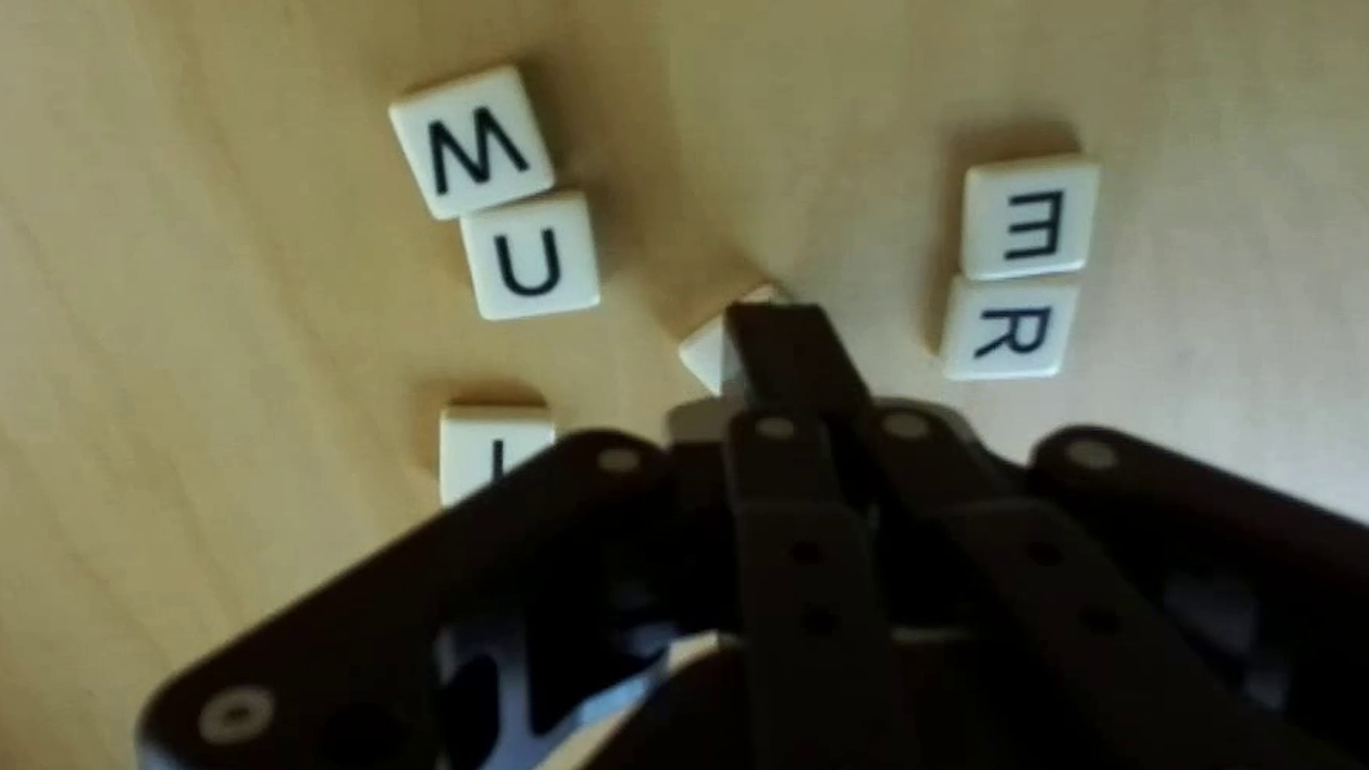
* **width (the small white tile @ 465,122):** 0.018 m
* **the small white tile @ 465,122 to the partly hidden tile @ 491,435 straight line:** 0.056 m
